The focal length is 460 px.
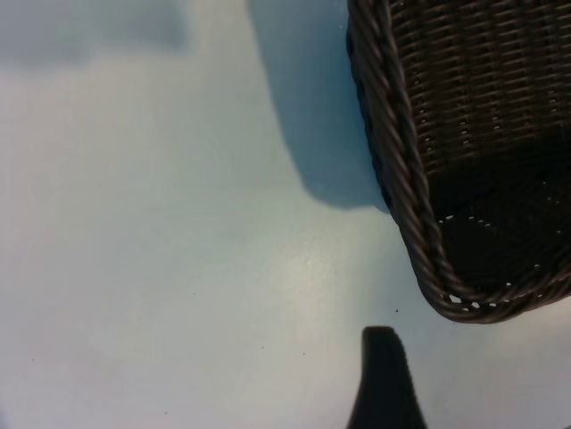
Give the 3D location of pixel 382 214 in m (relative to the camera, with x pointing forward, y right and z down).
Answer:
(0.308, 0.061, 0.008)

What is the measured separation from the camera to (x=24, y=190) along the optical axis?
247 millimetres

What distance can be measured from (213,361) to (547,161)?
24.9 centimetres

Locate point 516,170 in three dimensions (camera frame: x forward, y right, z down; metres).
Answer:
(0.294, 0.142, -0.021)

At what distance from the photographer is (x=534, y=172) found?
0.963 feet

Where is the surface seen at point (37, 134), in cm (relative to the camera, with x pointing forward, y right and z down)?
(24.2, -13.2, -3.6)

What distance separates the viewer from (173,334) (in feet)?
0.951

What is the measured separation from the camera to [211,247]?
0.283 metres

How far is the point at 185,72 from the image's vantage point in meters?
0.254

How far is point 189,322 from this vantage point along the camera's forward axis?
291mm

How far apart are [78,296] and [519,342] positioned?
12.74 inches

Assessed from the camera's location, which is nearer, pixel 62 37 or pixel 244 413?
pixel 62 37

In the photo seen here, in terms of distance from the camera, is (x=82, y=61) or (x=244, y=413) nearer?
(x=82, y=61)

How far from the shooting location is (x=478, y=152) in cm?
29.0

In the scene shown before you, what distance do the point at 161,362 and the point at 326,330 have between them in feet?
0.360

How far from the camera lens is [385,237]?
313 millimetres

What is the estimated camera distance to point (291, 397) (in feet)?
1.065

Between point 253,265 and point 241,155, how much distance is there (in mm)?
71

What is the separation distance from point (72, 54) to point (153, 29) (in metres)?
0.043

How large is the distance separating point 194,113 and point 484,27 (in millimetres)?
175

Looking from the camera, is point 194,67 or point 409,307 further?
point 409,307
